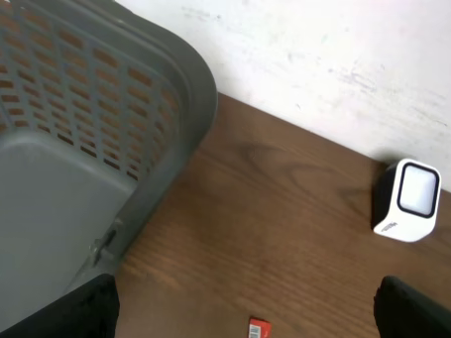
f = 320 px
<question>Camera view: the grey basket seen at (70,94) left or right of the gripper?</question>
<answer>Left</answer>
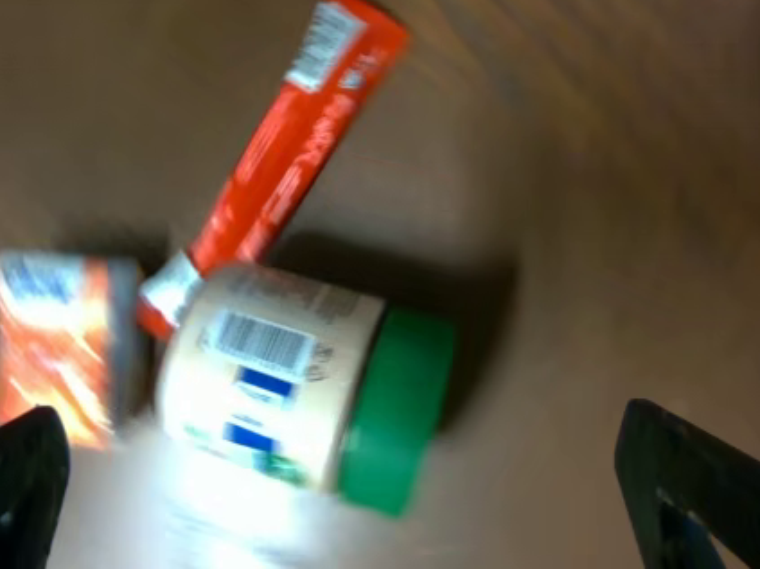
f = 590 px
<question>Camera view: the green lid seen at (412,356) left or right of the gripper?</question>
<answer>Right</answer>
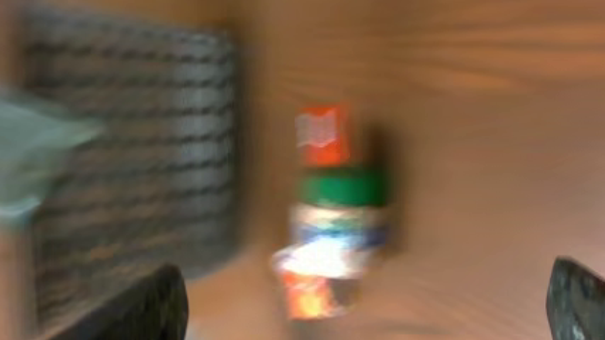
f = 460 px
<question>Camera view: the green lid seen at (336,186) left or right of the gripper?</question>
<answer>Left</answer>
